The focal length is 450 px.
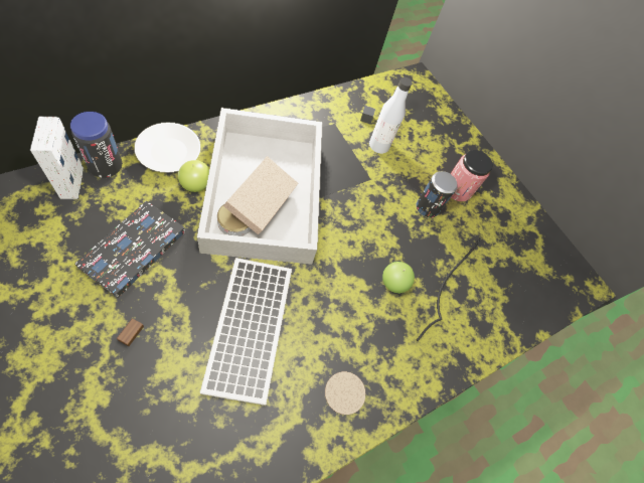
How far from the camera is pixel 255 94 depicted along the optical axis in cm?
153.8

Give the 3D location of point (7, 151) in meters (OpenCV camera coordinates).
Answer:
(-0.881, -0.252, 1.249)

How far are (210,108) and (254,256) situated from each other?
0.701 meters

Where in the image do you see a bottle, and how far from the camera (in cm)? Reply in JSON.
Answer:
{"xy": [390, 118], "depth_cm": 114.0}

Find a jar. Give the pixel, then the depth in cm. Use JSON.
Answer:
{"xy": [97, 144], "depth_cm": 97.1}

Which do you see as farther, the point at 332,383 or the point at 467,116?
the point at 467,116

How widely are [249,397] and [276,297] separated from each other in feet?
0.713

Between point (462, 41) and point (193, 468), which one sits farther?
point (462, 41)

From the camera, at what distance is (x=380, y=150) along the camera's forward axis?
4.090 feet

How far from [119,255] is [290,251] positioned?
369mm

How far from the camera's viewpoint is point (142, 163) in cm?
108.4

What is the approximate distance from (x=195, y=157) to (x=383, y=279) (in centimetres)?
55.5

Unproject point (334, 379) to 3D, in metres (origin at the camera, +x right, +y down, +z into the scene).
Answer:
(0.026, 0.289, 0.932)

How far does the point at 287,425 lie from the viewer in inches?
34.59

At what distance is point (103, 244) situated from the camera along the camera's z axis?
3.185ft

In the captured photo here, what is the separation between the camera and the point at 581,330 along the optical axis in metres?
2.061

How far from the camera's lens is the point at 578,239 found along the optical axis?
119.7cm

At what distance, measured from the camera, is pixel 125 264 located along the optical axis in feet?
3.141

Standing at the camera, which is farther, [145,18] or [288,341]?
[145,18]

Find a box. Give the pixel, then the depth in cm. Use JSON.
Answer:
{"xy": [57, 157], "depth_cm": 92.0}
